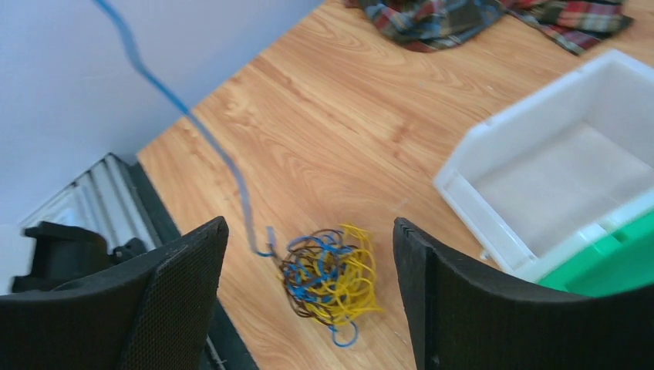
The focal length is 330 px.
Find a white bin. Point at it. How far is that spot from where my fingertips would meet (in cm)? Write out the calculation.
Where the fingertips would meet: pixel (310, 226), depth: about 14.9 cm
White bin: pixel (544, 181), depth: about 31.7 cm
Forward = object depth - fingertip depth = 31.7 - 14.9 = 16.8 cm
Right of the fingertips: about 21.8 cm
Down from the fingertips: about -2.1 cm
Distance = sqrt(forward^2 + right^2 + down^2) = sqrt(16.8^2 + 21.8^2 + (-2.1)^2) = 27.6 cm
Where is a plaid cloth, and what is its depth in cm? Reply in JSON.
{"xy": [428, 25], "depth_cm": 44.7}
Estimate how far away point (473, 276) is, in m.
0.08
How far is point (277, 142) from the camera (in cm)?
45.7
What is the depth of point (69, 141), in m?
0.52
